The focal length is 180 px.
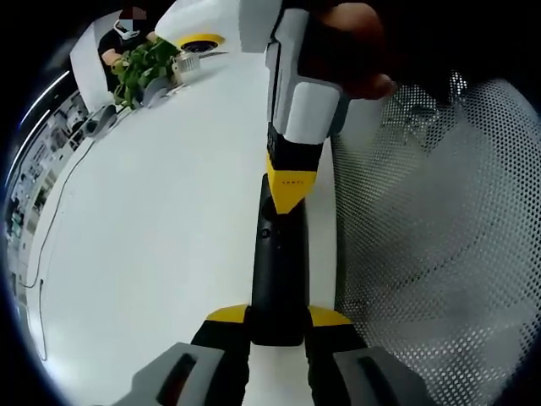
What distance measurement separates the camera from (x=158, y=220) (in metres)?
0.16

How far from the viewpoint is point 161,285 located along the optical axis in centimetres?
12.6

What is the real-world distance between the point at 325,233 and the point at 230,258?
0.08 m

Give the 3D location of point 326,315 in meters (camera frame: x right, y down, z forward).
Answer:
(0.028, 0.058, 0.092)

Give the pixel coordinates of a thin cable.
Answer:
(60, 197)

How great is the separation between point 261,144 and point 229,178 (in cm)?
6.4

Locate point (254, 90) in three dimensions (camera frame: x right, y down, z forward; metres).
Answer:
(-0.053, -0.272, 0.314)

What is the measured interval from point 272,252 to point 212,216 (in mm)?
70

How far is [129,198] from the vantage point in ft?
0.58

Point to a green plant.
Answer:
(139, 68)

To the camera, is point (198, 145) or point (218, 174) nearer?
point (218, 174)

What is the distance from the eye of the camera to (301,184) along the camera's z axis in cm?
10.3

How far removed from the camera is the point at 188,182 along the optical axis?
0.18 metres

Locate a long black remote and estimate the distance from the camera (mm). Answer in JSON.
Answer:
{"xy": [275, 262], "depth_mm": 127}

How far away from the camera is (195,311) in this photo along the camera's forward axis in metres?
0.12

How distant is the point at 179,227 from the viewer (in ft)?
0.51

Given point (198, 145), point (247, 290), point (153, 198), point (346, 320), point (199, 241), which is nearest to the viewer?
point (346, 320)

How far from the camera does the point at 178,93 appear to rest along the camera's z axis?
374 millimetres

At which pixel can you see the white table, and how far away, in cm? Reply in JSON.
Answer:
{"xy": [161, 254], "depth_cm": 14.1}

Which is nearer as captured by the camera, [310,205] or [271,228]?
[271,228]

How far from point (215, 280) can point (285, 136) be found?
11.7 cm
